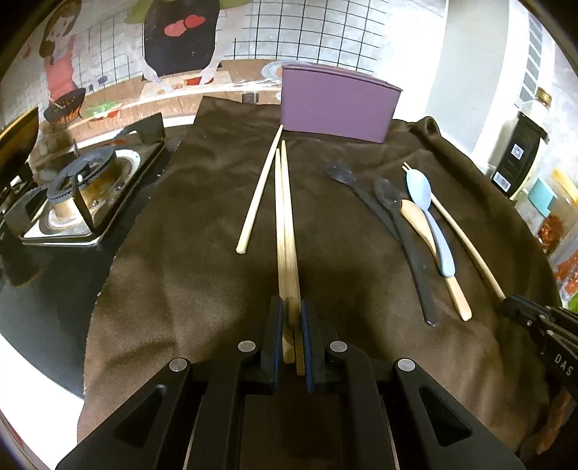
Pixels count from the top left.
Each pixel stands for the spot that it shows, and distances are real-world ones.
The segment joining pixel (372, 236) and pixel (229, 89) has a length of 39.4 cm.
The image puts pixel (270, 211) at a depth of 18.9 cm.
The Euclidean distance from pixel (295, 175) to pixel (307, 325) measures 17.5 cm.
